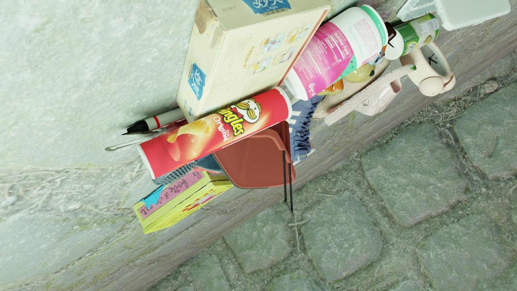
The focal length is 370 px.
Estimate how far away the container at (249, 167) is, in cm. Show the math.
Edge pixels: (287, 122), (287, 205)
Real span across the line of sight ≈ 13.7 cm
Apparent span = 205 - 122 = 83 px
Distance = focal length * real span / apparent span = 370 * 13.7 / 83 = 61.1 cm
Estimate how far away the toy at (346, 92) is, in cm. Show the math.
Edge pixels: (312, 118), (389, 60)
Real span across the line of sight ≈ 23.5 cm
Apparent span = sqrt((389 - 312)^2 + (118 - 60)^2) = 96 px
Distance = focal length * real span / apparent span = 370 * 23.5 / 96 = 90.6 cm
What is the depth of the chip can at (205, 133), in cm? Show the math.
Edge pixels: (144, 162), (287, 98)
Real span across the line of sight ≈ 21.9 cm
Apparent span = sqrt((287 - 144)^2 + (162 - 98)^2) = 157 px
Distance = focal length * real span / apparent span = 370 * 21.9 / 157 = 51.6 cm
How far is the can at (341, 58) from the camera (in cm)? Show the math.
Edge pixels: (284, 81), (382, 20)
Real span across the line of sight ≈ 18.6 cm
Apparent span = sqrt((382 - 284)^2 + (81 - 20)^2) = 115 px
Distance = focal length * real span / apparent span = 370 * 18.6 / 115 = 59.8 cm
